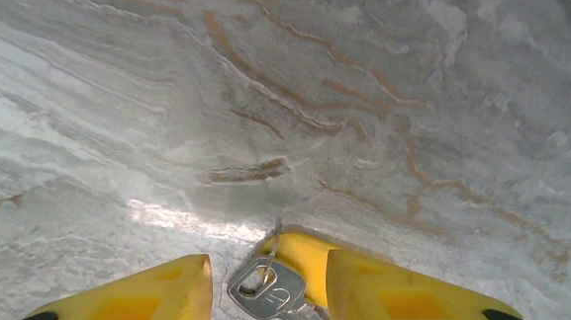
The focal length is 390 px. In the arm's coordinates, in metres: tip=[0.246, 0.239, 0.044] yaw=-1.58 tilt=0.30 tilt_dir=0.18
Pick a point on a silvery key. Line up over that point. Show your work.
Silvery key: pixel (279, 299)
Spot straight below the gripper: (274, 220)
Offset right in the image ≈ 0.001 m
Offset up in the image ≈ -0.029 m
Image right, in the arm's axes = (cos(yaw), sin(yaw)) = (cos(-1.58), sin(-1.58)) = (-0.009, -1.000)
Image up, in the arm's axes = (-sin(yaw), cos(yaw)) = (1.000, -0.009)
Move = offset right · image right + offset up · image up = 0.001 · (-0.009, -1.000) + (-0.029) · (1.000, -0.009) = (-0.029, -0.001) m
Goal = tip + move = (0.246, 0.239) + (-0.029, -0.001) = (0.217, 0.238) m
Distance to move = √((-0.029)² + (-0.001)²) = 0.029 m
Lined up already (within 0.02 m)? 0.029 ≥ 0.02, so no
